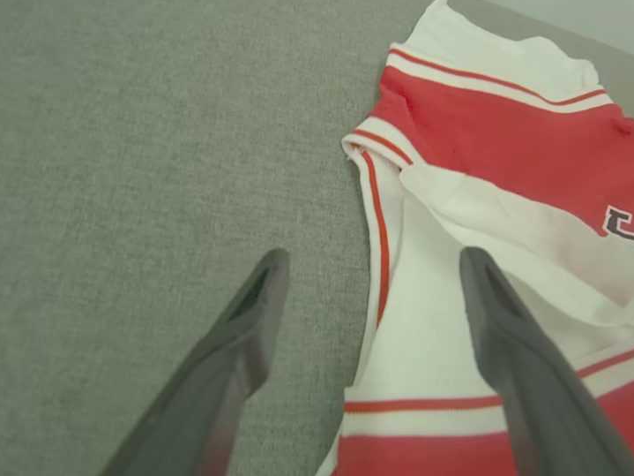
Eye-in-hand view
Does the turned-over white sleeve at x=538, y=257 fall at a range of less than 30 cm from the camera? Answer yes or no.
Yes

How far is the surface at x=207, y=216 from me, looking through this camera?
17.9 cm

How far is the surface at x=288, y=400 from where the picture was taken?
15.2 cm

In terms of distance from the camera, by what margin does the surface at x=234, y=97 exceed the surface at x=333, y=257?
3.5 cm

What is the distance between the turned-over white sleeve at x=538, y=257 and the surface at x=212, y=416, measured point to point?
16.3 cm

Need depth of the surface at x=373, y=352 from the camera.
16.1 cm

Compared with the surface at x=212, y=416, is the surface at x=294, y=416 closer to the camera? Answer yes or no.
No

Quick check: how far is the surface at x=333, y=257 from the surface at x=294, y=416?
6.4 cm

